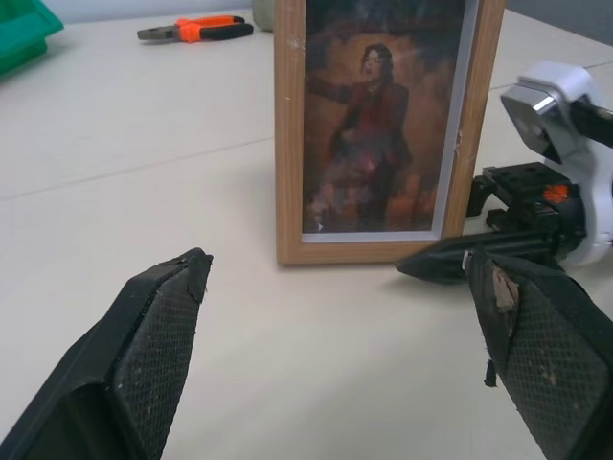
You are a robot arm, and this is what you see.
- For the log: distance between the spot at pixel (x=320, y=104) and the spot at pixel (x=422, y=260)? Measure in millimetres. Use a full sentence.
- Taking depth into account, the spot at pixel (x=320, y=104) and the spot at pixel (x=422, y=260) are 105 mm apart.
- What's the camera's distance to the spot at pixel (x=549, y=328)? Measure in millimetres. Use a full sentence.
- Relative to the camera, the spot at pixel (x=549, y=328) sits at a depth of 69 mm.
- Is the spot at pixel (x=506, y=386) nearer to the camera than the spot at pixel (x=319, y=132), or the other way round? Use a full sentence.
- Of the spot at pixel (x=319, y=132) and the spot at pixel (x=506, y=386), the shallower in depth is the spot at pixel (x=506, y=386).
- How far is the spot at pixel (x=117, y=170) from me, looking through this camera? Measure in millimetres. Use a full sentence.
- The depth of the spot at pixel (x=117, y=170) is 310 mm.
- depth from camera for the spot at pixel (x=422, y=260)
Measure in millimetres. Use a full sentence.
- The distance between the lens and the spot at pixel (x=422, y=260) is 218 mm.
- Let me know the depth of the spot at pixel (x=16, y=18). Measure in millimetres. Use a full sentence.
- Along the camera's viewing axis, the spot at pixel (x=16, y=18) is 451 mm out.
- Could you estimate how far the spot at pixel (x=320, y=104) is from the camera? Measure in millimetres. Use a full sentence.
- From the viewpoint of this photo, the spot at pixel (x=320, y=104) is 205 mm away.
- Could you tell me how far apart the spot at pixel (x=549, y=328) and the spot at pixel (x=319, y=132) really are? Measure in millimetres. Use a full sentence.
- In the real scene, the spot at pixel (x=549, y=328) and the spot at pixel (x=319, y=132) are separated by 164 mm, point to point.
